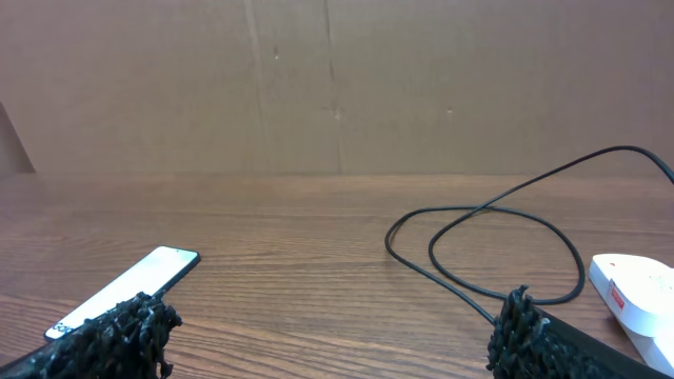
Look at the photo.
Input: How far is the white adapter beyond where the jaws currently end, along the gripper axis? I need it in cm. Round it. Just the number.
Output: 16
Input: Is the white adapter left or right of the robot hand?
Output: right
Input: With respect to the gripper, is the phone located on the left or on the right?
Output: left
